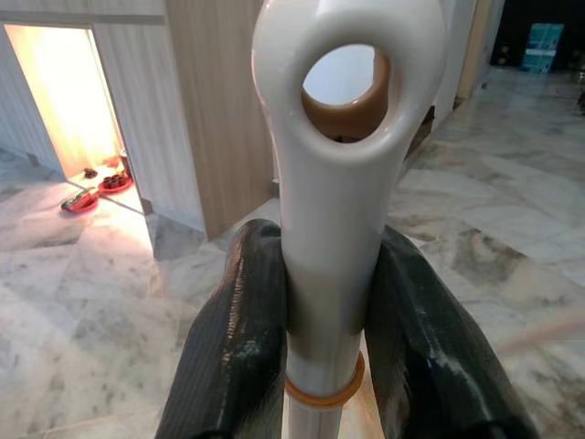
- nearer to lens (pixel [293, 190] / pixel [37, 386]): pixel [293, 190]
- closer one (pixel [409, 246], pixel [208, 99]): pixel [409, 246]
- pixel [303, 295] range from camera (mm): 77
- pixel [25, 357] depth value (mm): 1009
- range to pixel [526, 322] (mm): 1072
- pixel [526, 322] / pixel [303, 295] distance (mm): 1227
